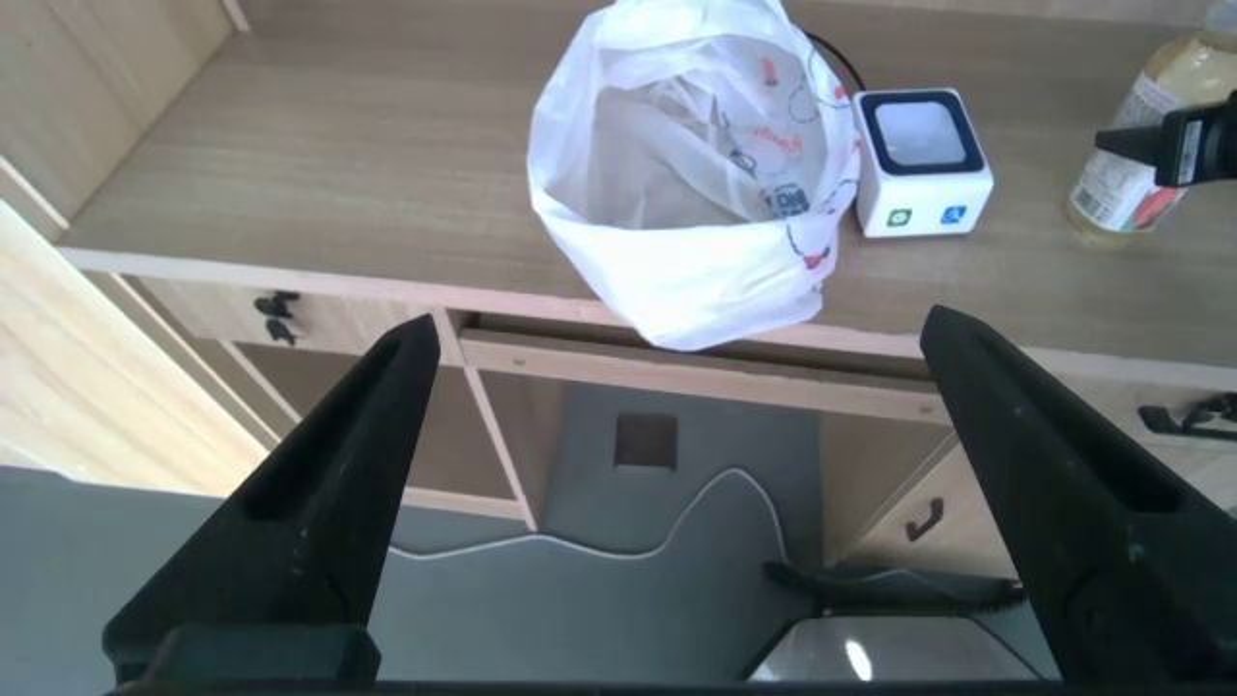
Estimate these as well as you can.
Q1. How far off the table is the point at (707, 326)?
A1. Its height is 4.3 centimeters.

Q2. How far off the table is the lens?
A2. It's 38.0 centimeters up.

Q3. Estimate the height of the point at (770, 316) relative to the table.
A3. Its height is 3.5 centimeters.

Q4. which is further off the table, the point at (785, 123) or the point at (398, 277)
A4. The point at (785, 123) is higher.

